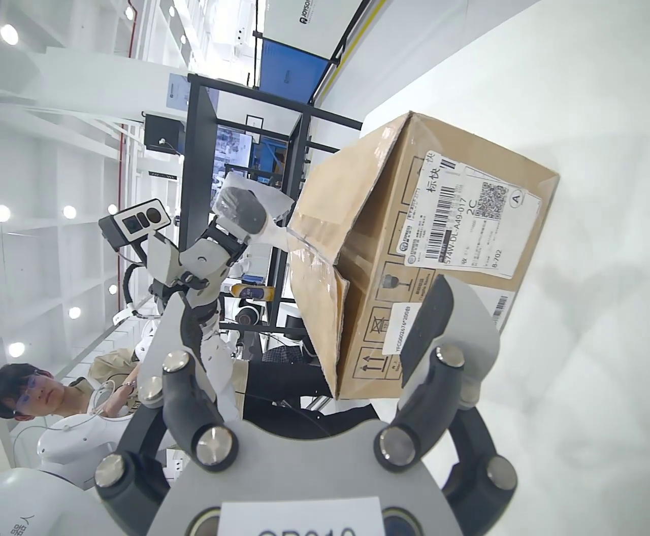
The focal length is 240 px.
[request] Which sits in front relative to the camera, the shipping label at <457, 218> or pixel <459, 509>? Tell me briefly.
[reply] Pixel <459, 509> is closest.
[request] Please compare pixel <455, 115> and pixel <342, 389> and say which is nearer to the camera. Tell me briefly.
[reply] Going with pixel <342, 389>.
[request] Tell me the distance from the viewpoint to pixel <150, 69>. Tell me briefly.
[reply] Maybe 274.1 cm.
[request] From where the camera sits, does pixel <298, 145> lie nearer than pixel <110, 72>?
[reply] Yes.
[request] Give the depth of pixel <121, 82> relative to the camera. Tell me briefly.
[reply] The depth is 273.1 cm.
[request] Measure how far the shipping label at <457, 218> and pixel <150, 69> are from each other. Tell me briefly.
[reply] About 406.7 cm apart.
